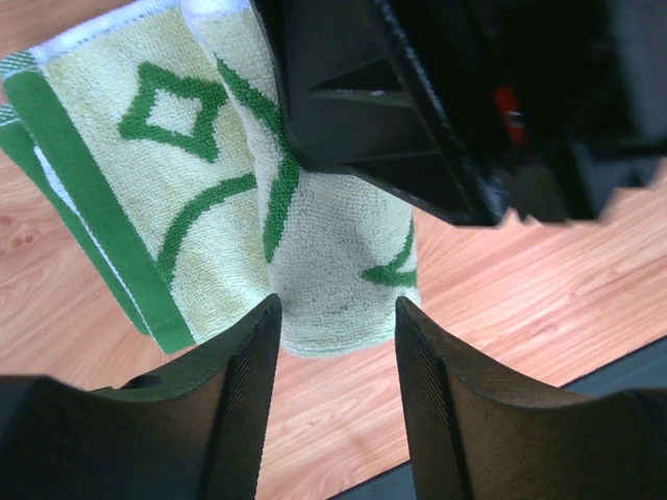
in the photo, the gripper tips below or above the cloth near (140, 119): below
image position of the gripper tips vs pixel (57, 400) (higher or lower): higher
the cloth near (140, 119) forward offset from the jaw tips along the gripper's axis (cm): 5.1
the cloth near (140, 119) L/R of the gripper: left
